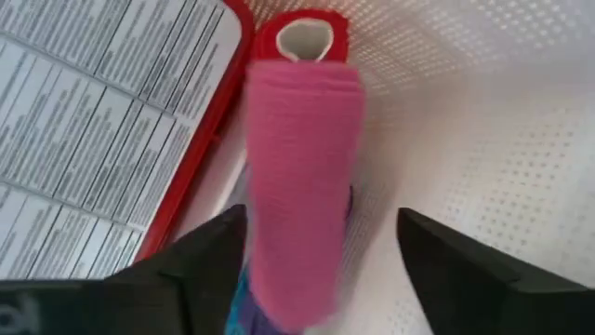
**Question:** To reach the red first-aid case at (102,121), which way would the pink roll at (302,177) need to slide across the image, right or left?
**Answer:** left

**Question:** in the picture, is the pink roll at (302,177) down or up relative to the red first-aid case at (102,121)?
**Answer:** down

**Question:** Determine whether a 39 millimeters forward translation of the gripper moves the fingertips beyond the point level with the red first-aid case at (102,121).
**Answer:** yes

